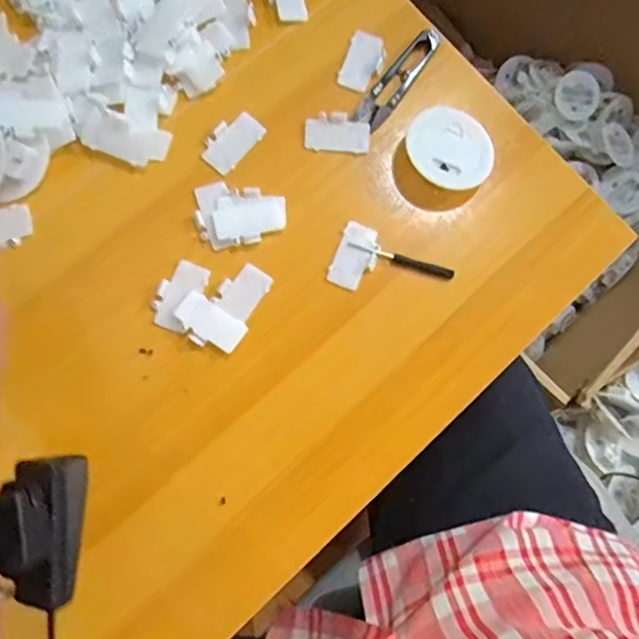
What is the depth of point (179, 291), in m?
0.397
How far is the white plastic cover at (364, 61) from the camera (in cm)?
44.1
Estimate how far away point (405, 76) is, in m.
0.434
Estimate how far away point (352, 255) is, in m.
0.414
